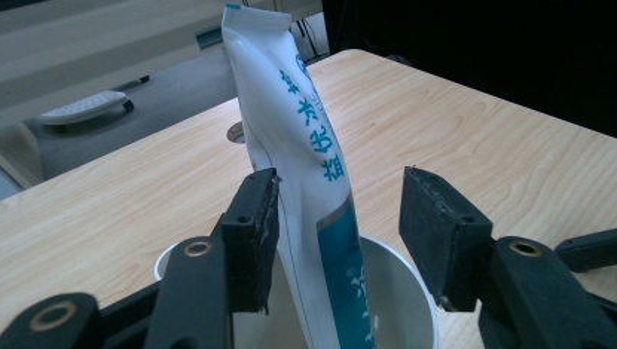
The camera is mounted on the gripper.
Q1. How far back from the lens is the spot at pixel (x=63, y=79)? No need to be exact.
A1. 1087 millimeters.

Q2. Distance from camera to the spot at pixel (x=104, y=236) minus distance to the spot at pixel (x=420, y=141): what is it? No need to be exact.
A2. -47 millimeters.

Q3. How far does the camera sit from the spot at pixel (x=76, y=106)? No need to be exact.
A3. 1526 millimeters.

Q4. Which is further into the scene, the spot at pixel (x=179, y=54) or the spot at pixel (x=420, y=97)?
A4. The spot at pixel (x=179, y=54).

